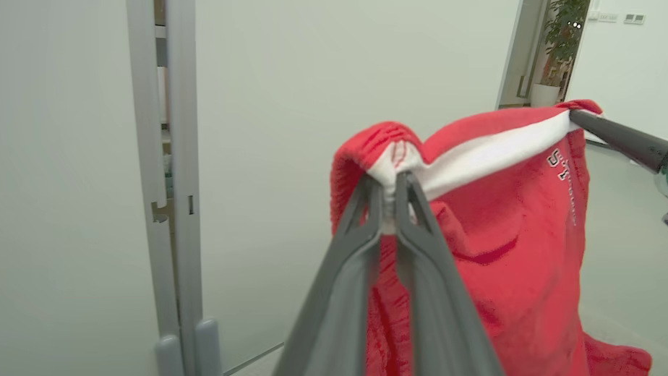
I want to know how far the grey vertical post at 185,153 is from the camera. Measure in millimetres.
582 millimetres

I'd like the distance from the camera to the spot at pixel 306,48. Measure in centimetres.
64.0 centimetres

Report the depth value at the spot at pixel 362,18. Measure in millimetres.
687 millimetres

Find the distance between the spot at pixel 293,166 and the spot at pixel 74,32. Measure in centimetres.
39.1 centimetres

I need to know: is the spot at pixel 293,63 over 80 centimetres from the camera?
No

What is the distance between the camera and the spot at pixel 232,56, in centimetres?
56.6 centimetres

